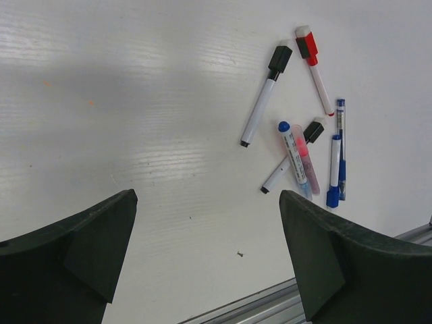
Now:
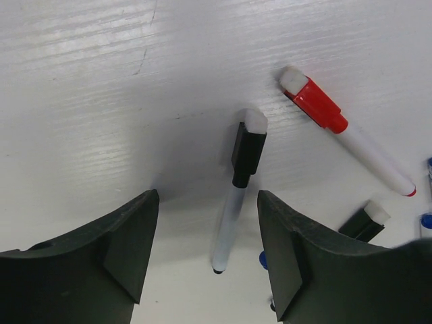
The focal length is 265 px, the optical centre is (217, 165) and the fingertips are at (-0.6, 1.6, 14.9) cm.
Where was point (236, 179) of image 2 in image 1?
[273, 73]
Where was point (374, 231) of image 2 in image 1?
[320, 130]
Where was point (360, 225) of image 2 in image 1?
[313, 129]
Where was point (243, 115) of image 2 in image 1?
[278, 42]
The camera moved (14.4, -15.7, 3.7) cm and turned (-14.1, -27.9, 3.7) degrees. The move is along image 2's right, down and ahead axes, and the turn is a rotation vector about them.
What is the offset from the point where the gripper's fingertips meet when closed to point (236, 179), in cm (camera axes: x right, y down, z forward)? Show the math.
Same point in image 1: (273, 73)
Lens distortion: small
Without the rotation = (273, 73) rotated by (14.1, 27.9, -3.7) degrees = (451, -64)
Shift in y = -64 - 179 = -243 px
Pixels from centre = -64 - 165 = -229 px
Depth = (focal length * move down - pixels from centre * move ahead) / shift = (265 * (-15.7) - (-229) * 3.7) / (-243) = (-4160.5 - (-847.3)) / (-243) = -3313.2 / (-243) = 13.6 cm
Right of the camera = (x - centre x) * depth / focal length = (236 - 217) * 13.6 / 265 = 1.0 cm
Down from the camera = (y - centre y) * depth / focal length = (179 - 165) * 13.6 / 265 = 0.7 cm
Offset = (right, down, depth) - fingertips = (1.0, 0.7, 13.6) - (-0.6, 1.6, 14.9) = (1.6, -0.9, -1.3) cm
Between the fingers? maybe
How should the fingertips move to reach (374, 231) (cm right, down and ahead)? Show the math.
Same point in image 1: (320, 130)
Lens distortion: small
Without the rotation = (320, 130) rotated by (14.1, 27.9, -3.7) degrees = (539, 9)
Shift in y = 9 - 231 = -222 px
Pixels from centre = 9 - 165 = -156 px
Depth = (focal length * move down - pixels from centre * move ahead) / shift = (265 * (-15.7) - (-156) * 3.7) / (-222) = (-4160.5 - (-577.2)) / (-222) = -3583.3 / (-222) = 16.1 cm
Right of the camera = (x - centre x) * depth / focal length = (374 - 217) * 16.1 / 265 = 9.5 cm
Down from the camera = (y - centre y) * depth / focal length = (231 - 165) * 16.1 / 265 = 4.0 cm
Offset = (right, down, depth) - fingertips = (9.5, 4.0, 16.1) - (-0.6, 1.6, 14.9) = (10.1, 2.4, 1.2) cm
Between the fingers? no
